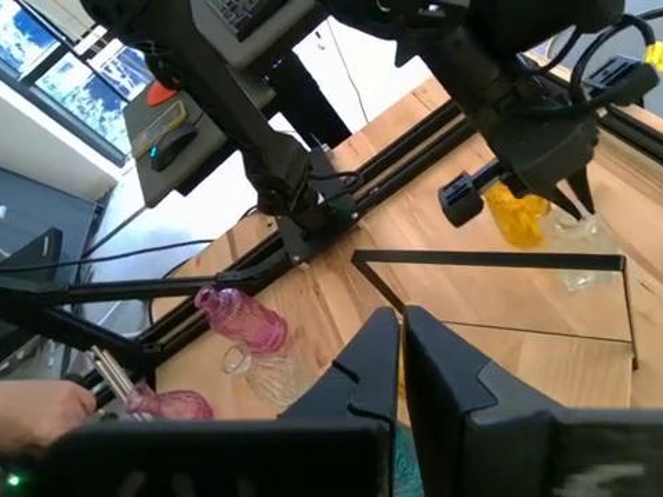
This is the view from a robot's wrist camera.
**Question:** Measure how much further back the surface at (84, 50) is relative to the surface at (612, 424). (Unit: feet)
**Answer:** About 9.7 ft.

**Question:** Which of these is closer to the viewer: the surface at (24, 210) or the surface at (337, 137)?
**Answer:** The surface at (337, 137).

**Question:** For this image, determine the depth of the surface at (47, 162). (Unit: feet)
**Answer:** About 10.6 ft.

